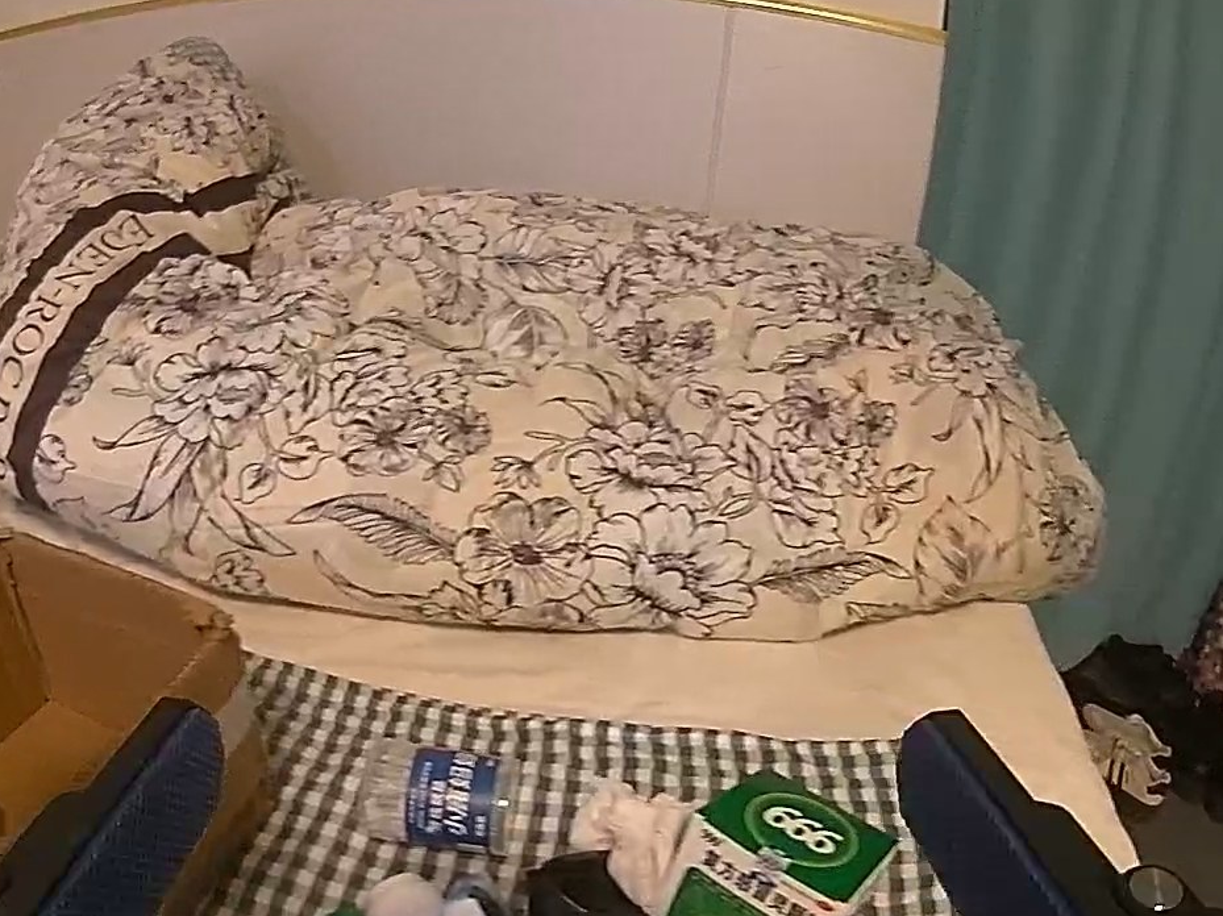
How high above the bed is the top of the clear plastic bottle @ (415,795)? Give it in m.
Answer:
0.055 m
